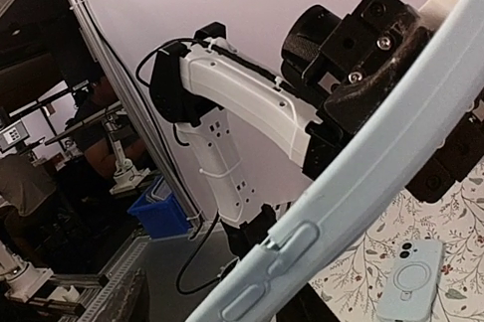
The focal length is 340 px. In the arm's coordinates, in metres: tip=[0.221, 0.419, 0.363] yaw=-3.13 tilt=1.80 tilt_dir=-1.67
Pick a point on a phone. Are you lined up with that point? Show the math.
Phone: pixel (409, 291)
Going straight down, the gripper lands: below the image
Gap right in the image ≈ 0.143 m
Gap up in the image ≈ 0.233 m
Image right, in the arm's axes = (cos(yaw), sin(yaw)) = (cos(-3.13), sin(-3.13)) = (-1.000, -0.012)
Image up, in the arm's axes = (-sin(yaw), cos(yaw)) = (0.012, -1.000)
Move = gap right × image right + gap up × image up = 0.143 × (-1.000, -0.012) + 0.233 × (0.012, -1.000) = (-0.140, -0.235) m
Target = tip + move = (0.221, 0.419) + (-0.140, -0.235) = (0.081, 0.184) m
Distance to move = √((-0.140)² + (-0.235)²) = 0.274 m
Lined up (within 0.02 m)? 0.274 ≥ 0.02, so no
